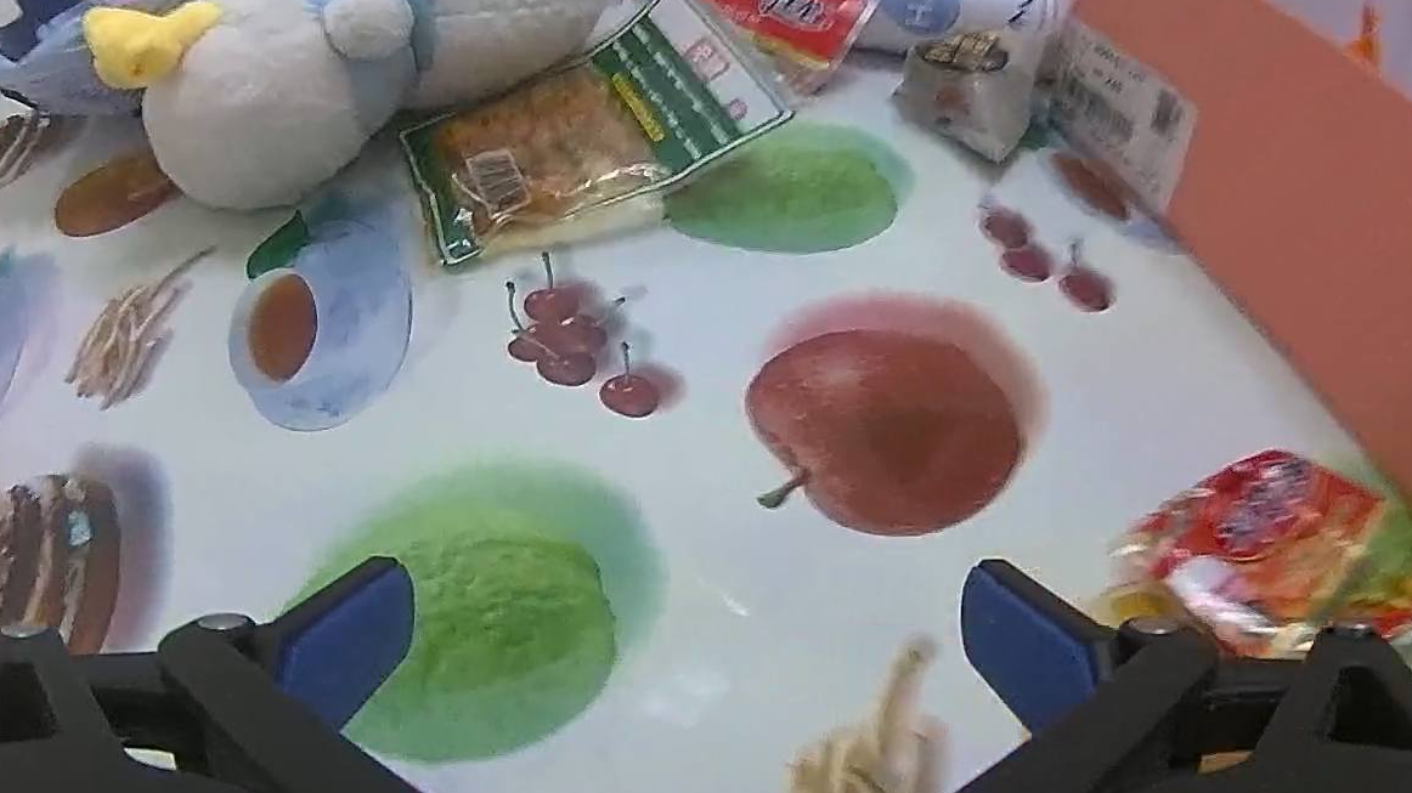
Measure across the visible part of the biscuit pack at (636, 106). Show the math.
Actual size ≈ 15.2 cm
Opposite edges: (429, 231), (753, 37)
Apparent size = √((753 - 429)² + (231 - 37)²) = 378 px
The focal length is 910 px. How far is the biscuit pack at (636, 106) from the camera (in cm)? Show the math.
Depth = focal length · actual size / apparent size = 910 · 15.2 / 378 = 36.6 cm
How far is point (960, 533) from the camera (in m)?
0.247
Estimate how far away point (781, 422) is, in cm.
27.8
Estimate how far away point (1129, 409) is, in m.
0.282
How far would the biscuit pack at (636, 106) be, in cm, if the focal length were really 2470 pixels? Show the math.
Depth = focal length · actual size / apparent size = 2470 · 15.2 / 378 = 99.3 cm
